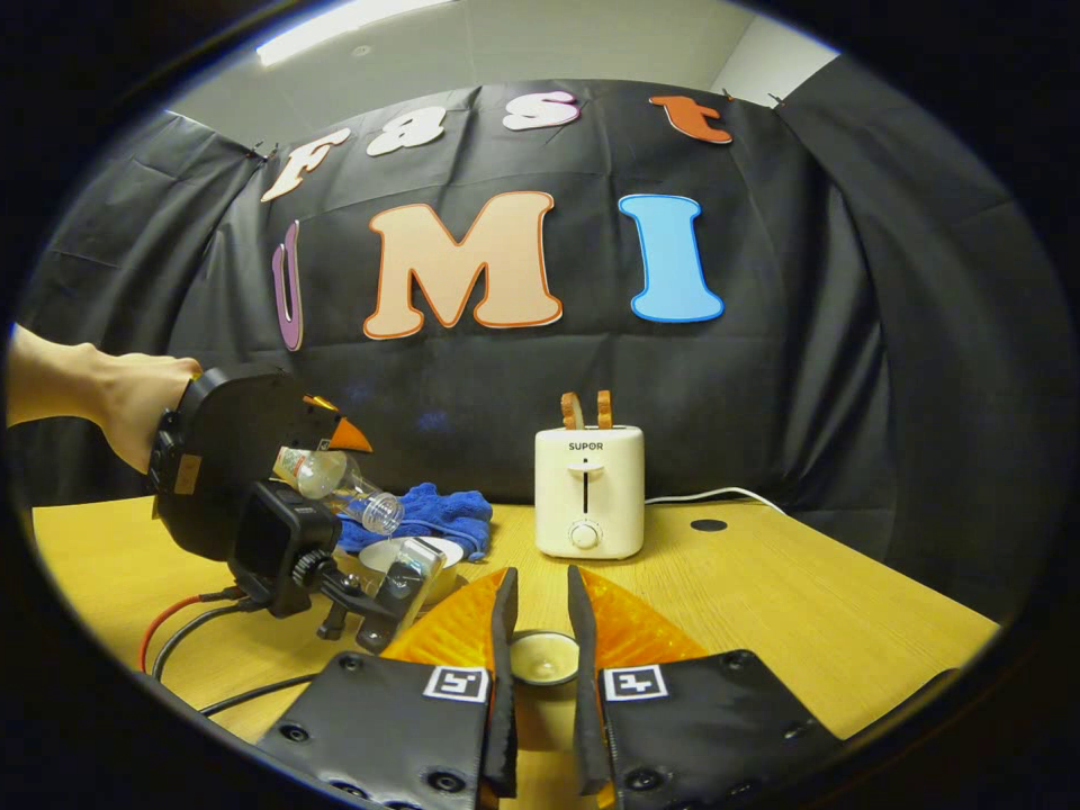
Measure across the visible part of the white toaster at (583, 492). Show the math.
Physical size: about 12.5 cm
Opposite edges: (534, 492), (644, 492)
Size in the image = 644 - 534 = 110 px
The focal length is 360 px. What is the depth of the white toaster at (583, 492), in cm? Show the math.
Depth = focal length * physical size / size in the image = 360 * 12.5 / 110 = 40.9 cm
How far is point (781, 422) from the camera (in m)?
0.551
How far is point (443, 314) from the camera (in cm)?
60.7
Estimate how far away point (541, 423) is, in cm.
62.8
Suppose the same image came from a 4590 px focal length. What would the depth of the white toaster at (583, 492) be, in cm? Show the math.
Depth = focal length * physical size / size in the image = 4590 * 12.5 / 110 = 521.6 cm
